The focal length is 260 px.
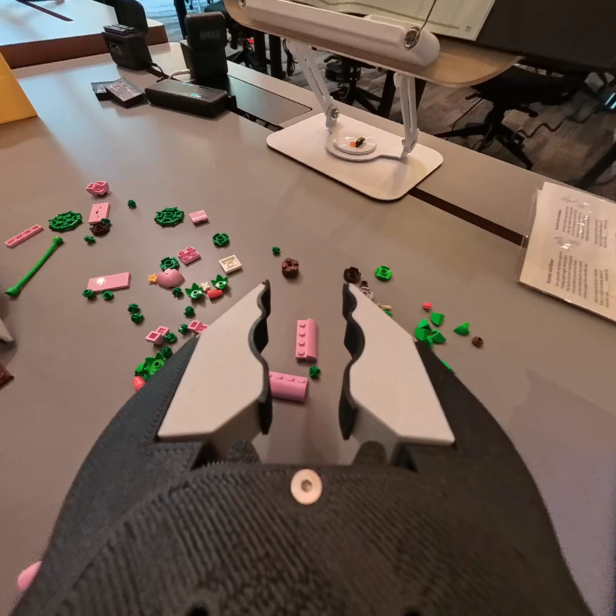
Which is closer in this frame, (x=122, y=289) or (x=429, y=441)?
(x=429, y=441)

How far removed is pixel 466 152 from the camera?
394mm

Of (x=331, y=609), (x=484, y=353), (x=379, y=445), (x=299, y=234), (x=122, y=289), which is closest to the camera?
(x=331, y=609)

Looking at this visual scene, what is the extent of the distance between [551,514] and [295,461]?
149 millimetres

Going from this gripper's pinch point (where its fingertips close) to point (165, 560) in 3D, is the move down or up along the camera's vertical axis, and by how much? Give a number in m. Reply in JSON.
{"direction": "down", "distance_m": 0.055}

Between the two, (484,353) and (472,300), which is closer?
(484,353)

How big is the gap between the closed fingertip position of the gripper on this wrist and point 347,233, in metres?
0.149

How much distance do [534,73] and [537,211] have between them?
6.051 feet

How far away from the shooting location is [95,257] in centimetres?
24.5

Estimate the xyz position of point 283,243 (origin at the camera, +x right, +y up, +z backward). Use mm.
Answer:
(-26, 66, -266)

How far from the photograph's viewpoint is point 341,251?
26.3 centimetres

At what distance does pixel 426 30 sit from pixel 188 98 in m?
0.384

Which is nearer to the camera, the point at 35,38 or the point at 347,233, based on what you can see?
the point at 347,233

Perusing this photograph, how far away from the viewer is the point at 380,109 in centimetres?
173.7

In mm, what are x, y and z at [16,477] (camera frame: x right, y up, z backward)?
(-168, -97, -149)

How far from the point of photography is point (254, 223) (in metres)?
0.283

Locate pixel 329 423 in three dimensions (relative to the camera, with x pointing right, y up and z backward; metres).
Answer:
(0.014, -0.077, -0.171)

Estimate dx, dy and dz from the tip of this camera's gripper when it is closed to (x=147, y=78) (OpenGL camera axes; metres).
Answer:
(-0.319, 0.442, -0.362)

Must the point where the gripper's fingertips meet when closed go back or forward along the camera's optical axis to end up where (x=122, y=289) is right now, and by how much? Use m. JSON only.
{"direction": "forward", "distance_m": 0.073}

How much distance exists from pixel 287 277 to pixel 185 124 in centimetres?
35.6

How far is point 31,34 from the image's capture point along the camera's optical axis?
21.77 inches

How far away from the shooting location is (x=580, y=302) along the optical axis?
0.233 m

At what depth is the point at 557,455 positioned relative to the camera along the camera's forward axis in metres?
0.166

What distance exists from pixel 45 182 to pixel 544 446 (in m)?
0.544

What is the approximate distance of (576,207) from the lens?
31.9cm

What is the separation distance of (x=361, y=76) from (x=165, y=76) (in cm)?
294.2

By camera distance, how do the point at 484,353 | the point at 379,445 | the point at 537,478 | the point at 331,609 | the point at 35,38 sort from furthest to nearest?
the point at 35,38, the point at 484,353, the point at 537,478, the point at 379,445, the point at 331,609
